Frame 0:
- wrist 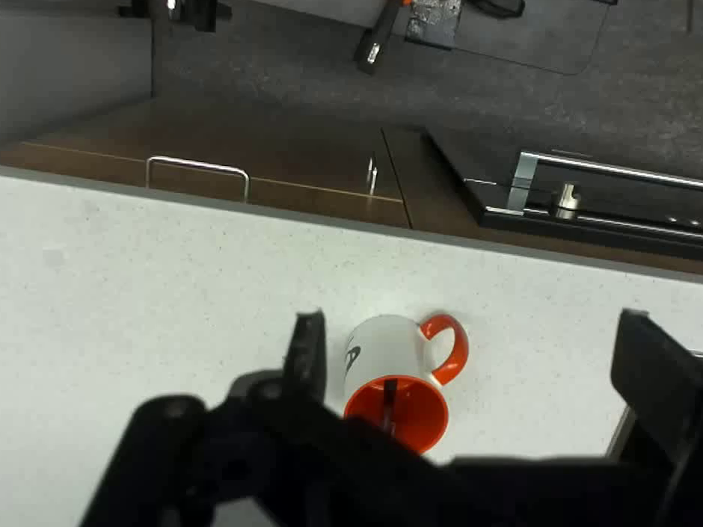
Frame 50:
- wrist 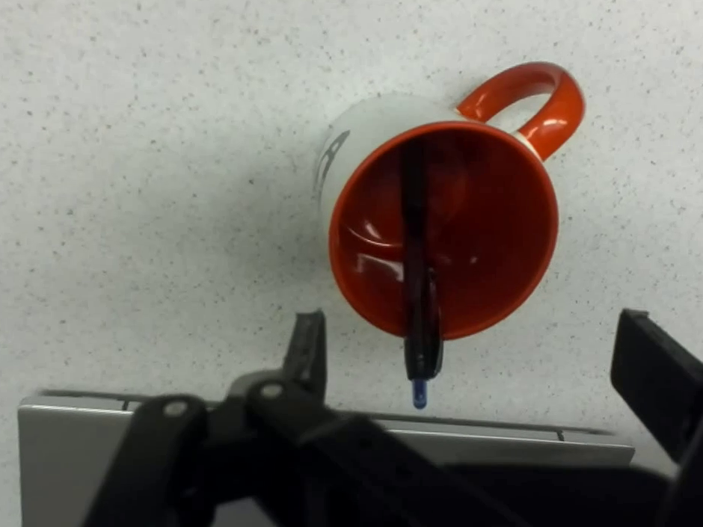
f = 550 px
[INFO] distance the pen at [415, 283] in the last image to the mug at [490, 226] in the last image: 54 mm
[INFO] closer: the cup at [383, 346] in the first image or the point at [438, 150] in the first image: the cup at [383, 346] in the first image
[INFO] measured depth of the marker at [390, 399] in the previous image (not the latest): 463 mm
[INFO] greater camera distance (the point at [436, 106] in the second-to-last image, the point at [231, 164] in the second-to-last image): the point at [436, 106] in the second-to-last image
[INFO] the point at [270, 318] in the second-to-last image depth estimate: 509 mm
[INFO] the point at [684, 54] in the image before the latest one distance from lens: 1240 mm
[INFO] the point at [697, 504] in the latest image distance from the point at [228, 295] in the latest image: 248 mm
